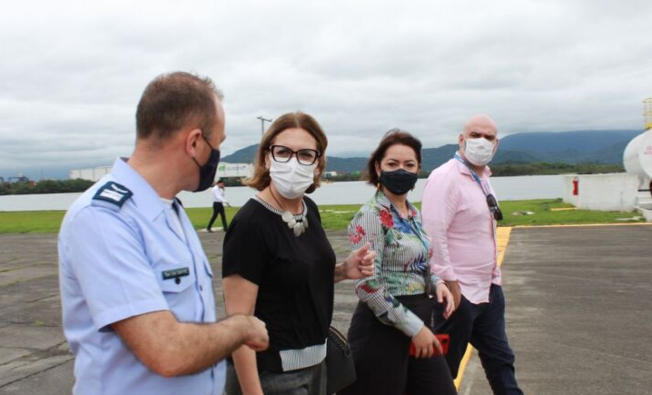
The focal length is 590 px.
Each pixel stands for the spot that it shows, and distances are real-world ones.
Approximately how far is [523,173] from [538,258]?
45.3 metres

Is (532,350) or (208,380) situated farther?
(532,350)

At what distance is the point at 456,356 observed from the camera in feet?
12.1

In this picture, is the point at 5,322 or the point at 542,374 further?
the point at 5,322

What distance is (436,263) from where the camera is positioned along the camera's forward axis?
3699 millimetres

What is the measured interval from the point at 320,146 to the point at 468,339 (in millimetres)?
1719

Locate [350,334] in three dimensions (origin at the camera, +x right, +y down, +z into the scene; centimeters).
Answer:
(13, 75, 326)

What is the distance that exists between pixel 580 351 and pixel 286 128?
4.10 metres

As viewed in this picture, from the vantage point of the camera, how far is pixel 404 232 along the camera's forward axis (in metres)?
3.27

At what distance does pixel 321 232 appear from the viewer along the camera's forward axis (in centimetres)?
287

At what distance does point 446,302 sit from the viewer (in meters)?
3.45

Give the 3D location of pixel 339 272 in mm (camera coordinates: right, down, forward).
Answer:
(66, 378, 2972)

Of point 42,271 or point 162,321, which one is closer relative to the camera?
point 162,321

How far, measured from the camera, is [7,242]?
18.7 metres

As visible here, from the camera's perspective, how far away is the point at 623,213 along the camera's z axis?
20.2 metres

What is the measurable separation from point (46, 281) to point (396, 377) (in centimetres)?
914

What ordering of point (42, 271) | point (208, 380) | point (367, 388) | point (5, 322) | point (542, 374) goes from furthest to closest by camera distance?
point (42, 271)
point (5, 322)
point (542, 374)
point (367, 388)
point (208, 380)

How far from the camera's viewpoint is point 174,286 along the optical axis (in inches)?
73.0

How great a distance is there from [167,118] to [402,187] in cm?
180

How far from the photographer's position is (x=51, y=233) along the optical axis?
2166 cm

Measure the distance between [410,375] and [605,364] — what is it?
2.75m

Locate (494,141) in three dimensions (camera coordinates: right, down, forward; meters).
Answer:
(1.21, -0.41, 4.26)

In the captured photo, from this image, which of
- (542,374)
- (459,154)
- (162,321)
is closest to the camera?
(162,321)
